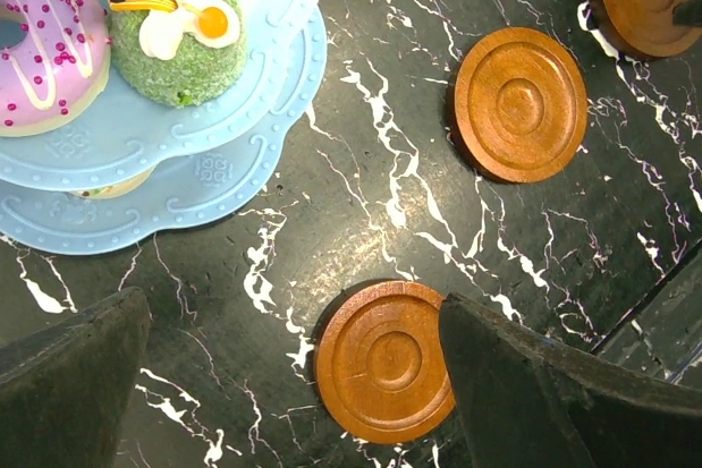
Does the pink sprinkled donut at (13, 91) lie on the left-hand or right-hand side of the gripper? Hmm, left.
What's the lateral misalignment of the green cake at (179, 82) relative to the jaws? Best guess: 4.3 cm left.
Estimate how far the brown saucer at (380, 365) sits to the left or right of the gripper tips. From here, 5.7 cm right.
From the tips of the fingers, how far forward along the approach axis is the green cake at (179, 82)? Roughly 8.2 cm.
How much does the wrist need to advance for the fingertips to be even with the brown saucer at (380, 365)? Roughly 6.5 cm ahead of the tips.
